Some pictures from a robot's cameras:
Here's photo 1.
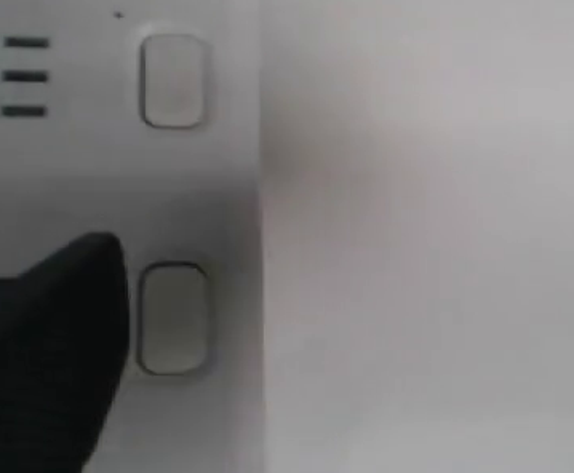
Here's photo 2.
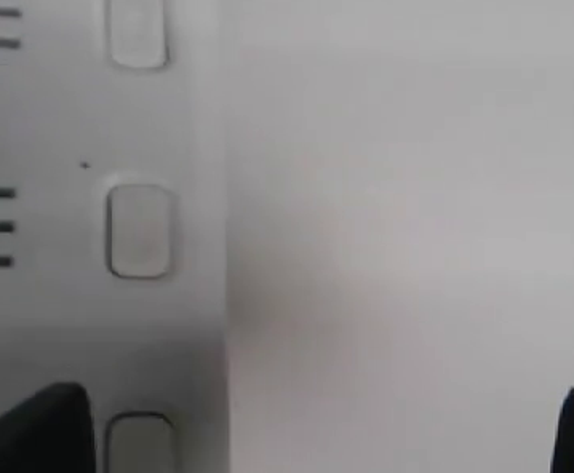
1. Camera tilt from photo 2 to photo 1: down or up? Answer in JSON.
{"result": "down"}
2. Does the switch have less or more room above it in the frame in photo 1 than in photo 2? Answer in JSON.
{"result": "less"}
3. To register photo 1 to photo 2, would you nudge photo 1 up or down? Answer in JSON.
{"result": "down"}
